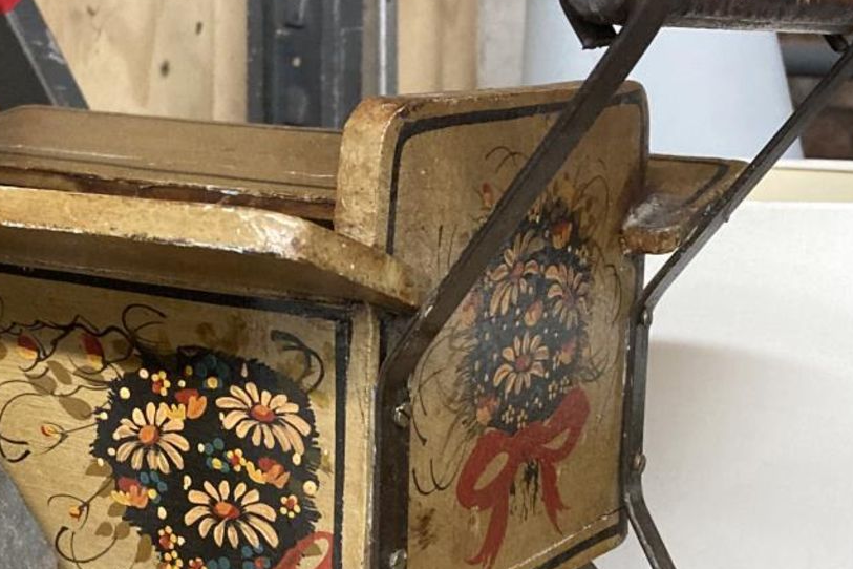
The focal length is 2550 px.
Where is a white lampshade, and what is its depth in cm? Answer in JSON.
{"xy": [679, 81], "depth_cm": 200.0}
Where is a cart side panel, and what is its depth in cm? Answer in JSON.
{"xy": [115, 429], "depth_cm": 130.0}
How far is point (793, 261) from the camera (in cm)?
169.5
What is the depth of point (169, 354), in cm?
127.3
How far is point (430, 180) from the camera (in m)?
1.22
